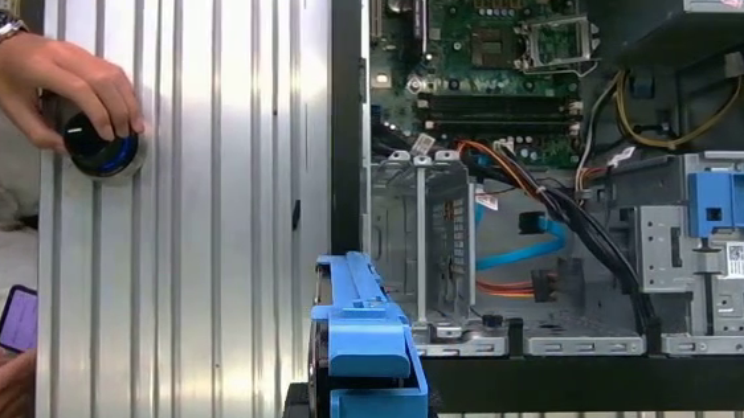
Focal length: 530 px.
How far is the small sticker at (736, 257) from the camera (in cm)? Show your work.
Actual size ≈ 2.5 cm
Edge pixels: (736, 242), (736, 278)
Size in pixels = 278 - 242 = 36 px
Distance from the camera = focal length × actual size / size in pixels = 530 × 2.5 / 36 = 36.8 cm
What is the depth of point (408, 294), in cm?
50.6
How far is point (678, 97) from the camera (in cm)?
52.4
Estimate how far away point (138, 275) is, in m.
0.520
